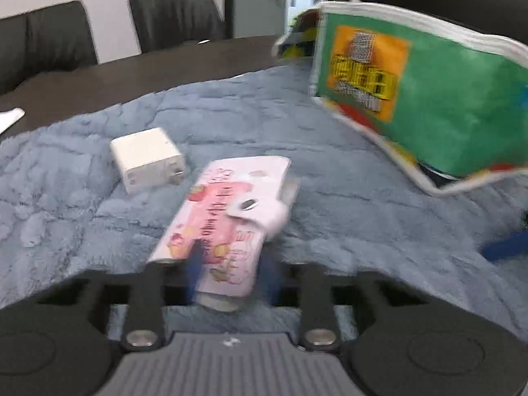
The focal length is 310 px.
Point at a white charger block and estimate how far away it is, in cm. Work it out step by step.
Location: (147, 160)
Edges: (118, 168), (179, 151)
Size in pixels = sqrt((179 - 118)^2 + (168 - 151)^2) = 63 px
Physical size: about 4.9 cm
Depth = focal length * physical size / size in pixels = 310 * 4.9 / 63 = 24.1 cm
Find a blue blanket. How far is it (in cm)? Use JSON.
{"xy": [30, 209], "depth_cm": 18.4}
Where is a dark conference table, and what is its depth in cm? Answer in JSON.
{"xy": [153, 74], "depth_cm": 54.6}
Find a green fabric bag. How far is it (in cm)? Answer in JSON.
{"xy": [436, 90], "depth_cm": 20.4}
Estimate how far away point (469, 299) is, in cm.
12.3
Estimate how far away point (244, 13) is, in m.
3.003
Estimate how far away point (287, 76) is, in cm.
45.2
